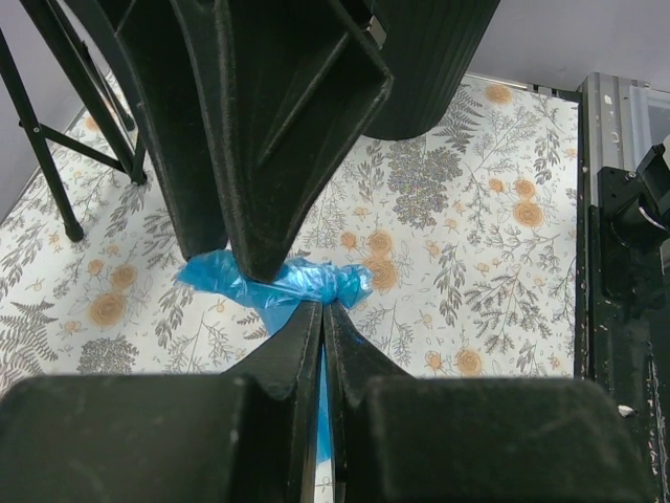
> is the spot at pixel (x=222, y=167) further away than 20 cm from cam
nope
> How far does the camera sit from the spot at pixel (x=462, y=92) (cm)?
63.1 cm
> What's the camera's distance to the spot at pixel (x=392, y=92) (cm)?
49.8 cm
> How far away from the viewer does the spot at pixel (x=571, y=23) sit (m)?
0.596 m
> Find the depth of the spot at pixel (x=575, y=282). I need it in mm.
497 mm
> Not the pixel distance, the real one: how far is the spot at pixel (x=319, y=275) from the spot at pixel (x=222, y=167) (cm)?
4.9 cm
